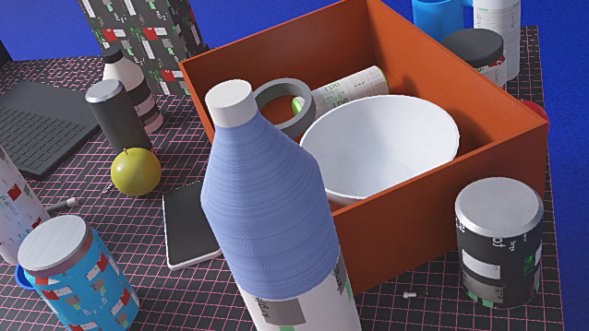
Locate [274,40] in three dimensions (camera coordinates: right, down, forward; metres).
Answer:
(-0.029, -0.185, 0.860)

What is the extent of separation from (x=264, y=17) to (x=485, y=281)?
7.155ft

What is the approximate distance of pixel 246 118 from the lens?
36.9 cm

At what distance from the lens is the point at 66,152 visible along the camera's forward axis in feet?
3.035

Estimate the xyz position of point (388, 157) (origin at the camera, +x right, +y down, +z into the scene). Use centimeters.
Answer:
(12.0, -1.1, 75.2)

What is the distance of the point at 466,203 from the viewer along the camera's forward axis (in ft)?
1.728

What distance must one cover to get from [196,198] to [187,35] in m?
0.303

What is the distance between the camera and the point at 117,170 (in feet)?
2.564

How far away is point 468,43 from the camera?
749 millimetres

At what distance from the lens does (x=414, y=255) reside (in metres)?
0.611

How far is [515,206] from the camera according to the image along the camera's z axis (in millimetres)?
511

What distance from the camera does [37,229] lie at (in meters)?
0.601

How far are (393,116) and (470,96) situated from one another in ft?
0.346

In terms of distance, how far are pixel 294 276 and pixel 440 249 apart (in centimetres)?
25.2
